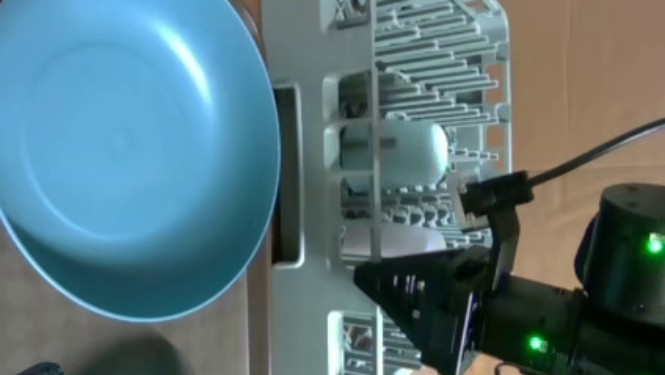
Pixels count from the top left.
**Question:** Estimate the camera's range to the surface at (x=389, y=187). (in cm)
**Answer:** 49.0

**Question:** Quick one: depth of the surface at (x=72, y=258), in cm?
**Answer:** 26.9

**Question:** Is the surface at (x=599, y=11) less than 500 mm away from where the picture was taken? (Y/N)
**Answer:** N.

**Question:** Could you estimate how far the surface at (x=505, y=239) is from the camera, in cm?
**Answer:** 33.1

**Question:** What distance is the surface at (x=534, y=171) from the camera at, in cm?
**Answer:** 90.5

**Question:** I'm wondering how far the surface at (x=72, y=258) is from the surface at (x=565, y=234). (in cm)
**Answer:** 81.2

